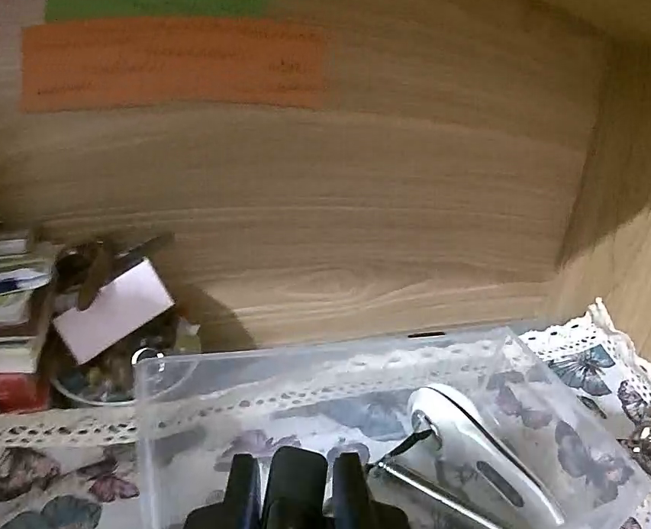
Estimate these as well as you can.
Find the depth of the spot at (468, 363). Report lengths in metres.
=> I'd say 0.397 metres.
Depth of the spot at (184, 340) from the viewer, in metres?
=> The depth is 0.306 metres.
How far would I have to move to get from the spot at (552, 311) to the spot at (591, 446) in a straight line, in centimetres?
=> Looks like 22.1 centimetres.
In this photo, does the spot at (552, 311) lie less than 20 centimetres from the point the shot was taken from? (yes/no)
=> no
